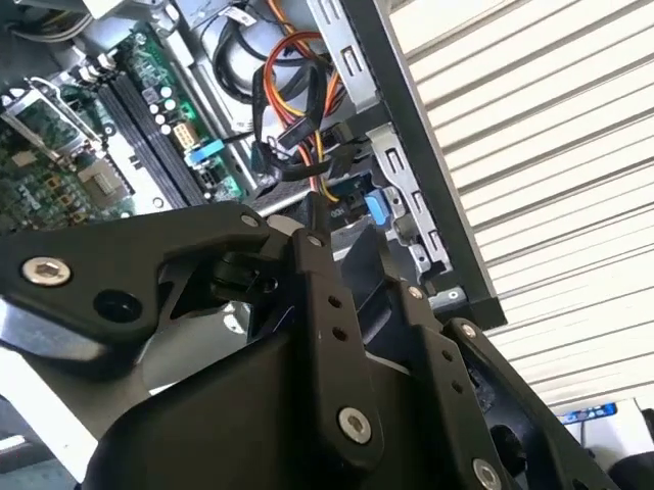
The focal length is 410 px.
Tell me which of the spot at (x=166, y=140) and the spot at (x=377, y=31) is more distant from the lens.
The spot at (x=166, y=140), by depth.
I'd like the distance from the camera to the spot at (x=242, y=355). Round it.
8 cm from the camera.
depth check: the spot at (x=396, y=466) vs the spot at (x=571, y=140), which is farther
The spot at (x=571, y=140) is further.
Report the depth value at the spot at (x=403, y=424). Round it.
Its depth is about 8 cm.
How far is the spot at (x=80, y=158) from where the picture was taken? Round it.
Approximately 37 cm.
